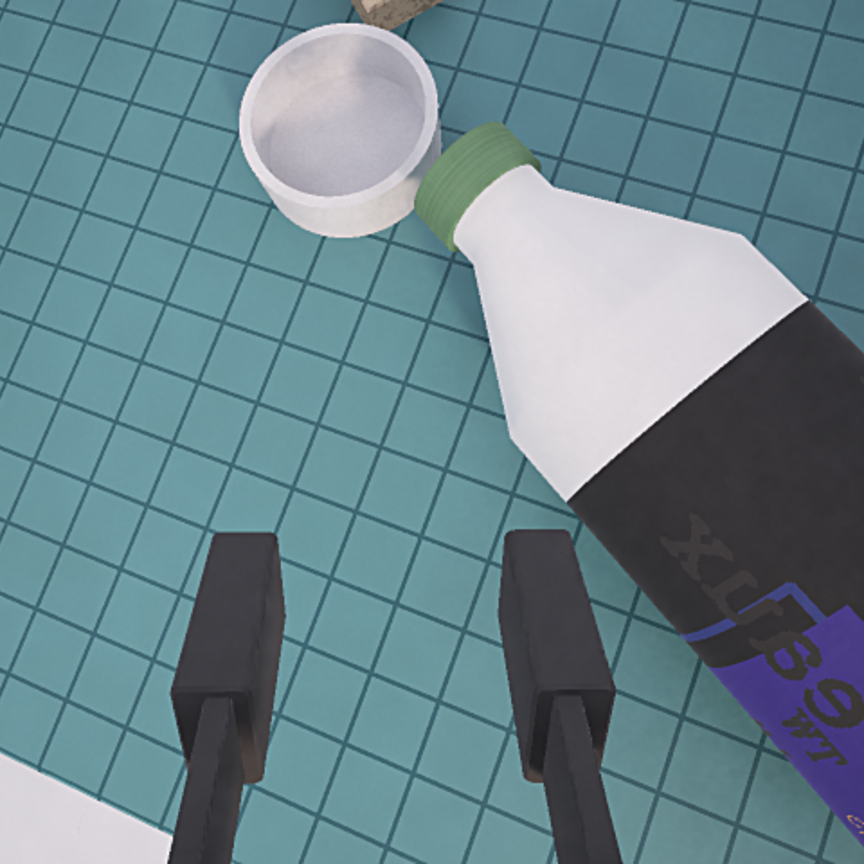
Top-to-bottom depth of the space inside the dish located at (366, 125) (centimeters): 1.8 centimeters
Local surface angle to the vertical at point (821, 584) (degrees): 67°
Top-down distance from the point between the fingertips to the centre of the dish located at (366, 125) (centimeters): 13.1 centimeters
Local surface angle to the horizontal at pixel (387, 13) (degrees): 89°
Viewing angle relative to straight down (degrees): 12°
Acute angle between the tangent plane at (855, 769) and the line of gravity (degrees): 33°
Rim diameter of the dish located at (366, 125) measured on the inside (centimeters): 5.0 centimeters
